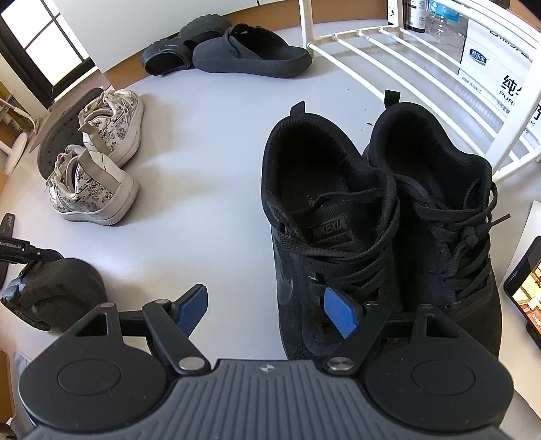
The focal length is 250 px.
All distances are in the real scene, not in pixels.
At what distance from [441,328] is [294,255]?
110 mm

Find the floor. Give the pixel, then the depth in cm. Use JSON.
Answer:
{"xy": [209, 169], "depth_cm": 35.2}

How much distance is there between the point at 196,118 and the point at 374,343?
0.456 metres

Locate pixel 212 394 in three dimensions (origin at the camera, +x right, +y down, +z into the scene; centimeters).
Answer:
(-1.2, 3.7, 4.4)

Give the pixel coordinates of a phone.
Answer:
(526,289)

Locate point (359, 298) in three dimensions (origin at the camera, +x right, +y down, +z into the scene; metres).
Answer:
(0.057, 0.050, 0.150)

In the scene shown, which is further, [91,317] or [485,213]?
[485,213]

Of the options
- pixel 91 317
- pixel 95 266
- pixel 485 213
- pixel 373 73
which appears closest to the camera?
pixel 91 317

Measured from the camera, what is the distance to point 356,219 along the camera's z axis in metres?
0.183

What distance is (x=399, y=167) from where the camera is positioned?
212mm

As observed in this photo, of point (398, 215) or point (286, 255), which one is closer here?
point (398, 215)

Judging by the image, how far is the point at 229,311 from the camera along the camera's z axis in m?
0.253

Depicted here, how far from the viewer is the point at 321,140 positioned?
0.220m

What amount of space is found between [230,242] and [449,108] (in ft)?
1.351

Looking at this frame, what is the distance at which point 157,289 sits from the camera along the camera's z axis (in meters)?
0.284

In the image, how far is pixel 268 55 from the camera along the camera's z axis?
0.423 meters

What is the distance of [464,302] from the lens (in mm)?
138

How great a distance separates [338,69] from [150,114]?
0.404m

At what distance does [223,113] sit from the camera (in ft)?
1.350
